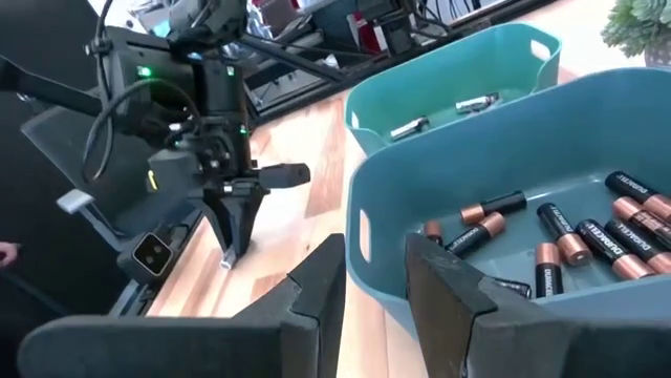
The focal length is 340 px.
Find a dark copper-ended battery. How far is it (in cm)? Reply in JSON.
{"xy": [577, 252], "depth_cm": 20.4}
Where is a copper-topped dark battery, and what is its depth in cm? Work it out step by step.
Position in the image: (506, 204)
Edges: (461, 217), (524, 198)
Size in the image = sqrt((524 - 461)**2 + (217 - 198)**2) = 66 px
True size ~ 4.8 cm
Depth = focal length * true size / size in the image = 340 * 4.8 / 66 = 24.7 cm
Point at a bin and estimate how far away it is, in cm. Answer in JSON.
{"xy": [543, 146], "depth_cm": 25.1}
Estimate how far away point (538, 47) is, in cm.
33.7
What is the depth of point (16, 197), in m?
1.624
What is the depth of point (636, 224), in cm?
20.5
